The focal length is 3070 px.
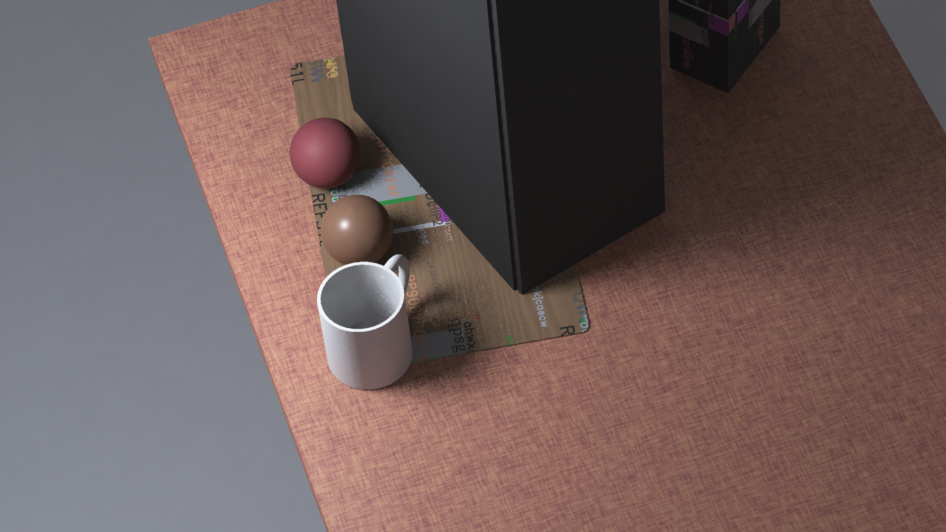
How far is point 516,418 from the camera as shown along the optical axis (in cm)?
272.6

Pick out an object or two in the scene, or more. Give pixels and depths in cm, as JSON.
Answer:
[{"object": "ball", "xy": [324, 153], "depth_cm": 284.8}]

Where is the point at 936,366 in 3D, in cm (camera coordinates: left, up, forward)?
(-41.2, -8.9, 272.9)

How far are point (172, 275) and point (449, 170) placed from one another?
0.980 m

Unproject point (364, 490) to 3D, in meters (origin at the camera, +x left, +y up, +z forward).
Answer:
(0.095, -0.197, 2.690)

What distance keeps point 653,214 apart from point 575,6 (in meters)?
0.343

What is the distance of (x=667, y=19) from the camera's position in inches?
118.16

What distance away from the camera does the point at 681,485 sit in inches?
105.14

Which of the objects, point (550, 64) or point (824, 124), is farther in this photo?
point (824, 124)

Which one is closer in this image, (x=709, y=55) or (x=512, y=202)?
(x=512, y=202)

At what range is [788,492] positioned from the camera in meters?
2.659

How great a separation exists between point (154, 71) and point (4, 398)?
0.523 m

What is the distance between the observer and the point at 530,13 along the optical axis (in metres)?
2.529

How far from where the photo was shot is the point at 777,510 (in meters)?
2.648

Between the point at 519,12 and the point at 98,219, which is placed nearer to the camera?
the point at 519,12

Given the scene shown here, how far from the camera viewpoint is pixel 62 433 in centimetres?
357.8

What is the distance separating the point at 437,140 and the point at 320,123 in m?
0.135

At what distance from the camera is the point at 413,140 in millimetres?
2843
